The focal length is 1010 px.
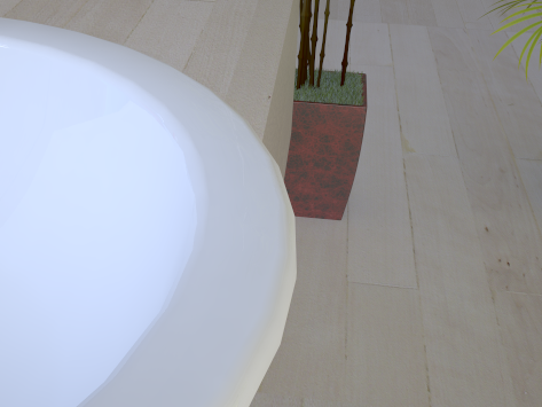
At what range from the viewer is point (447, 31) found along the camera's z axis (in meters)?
3.39

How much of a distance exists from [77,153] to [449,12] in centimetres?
419

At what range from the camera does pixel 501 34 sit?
3387 millimetres

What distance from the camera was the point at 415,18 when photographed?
4457 millimetres

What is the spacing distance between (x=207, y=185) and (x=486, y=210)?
1.84 m

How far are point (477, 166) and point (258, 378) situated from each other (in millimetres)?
2141

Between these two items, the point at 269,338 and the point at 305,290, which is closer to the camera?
the point at 269,338

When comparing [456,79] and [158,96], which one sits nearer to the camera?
[158,96]

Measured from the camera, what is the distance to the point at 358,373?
1.67 m

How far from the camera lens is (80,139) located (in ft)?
1.91

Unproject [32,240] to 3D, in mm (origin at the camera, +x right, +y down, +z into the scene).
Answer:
(-137, 21, 581)

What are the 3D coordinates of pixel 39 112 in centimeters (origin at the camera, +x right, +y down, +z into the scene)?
(-14, -5, 61)

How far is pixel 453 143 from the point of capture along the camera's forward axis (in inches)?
99.7

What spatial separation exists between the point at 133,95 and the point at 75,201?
0.23ft

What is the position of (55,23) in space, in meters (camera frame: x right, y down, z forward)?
(-0.15, -0.12, 0.69)

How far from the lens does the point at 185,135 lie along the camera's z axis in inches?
19.6

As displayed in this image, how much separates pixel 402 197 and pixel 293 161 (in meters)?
0.31

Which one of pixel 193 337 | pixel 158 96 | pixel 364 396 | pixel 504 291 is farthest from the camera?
pixel 504 291

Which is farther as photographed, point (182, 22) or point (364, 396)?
point (364, 396)

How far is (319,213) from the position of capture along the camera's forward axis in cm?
213

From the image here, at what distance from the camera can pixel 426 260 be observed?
2.01 m

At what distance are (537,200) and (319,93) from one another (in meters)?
0.58

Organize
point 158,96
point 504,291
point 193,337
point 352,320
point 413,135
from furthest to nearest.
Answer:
point 413,135 > point 504,291 > point 352,320 > point 158,96 > point 193,337
